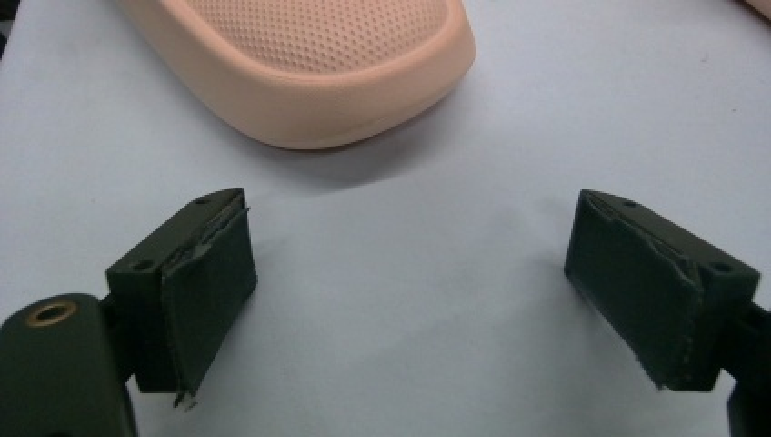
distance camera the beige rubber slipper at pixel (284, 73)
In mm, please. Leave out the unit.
100
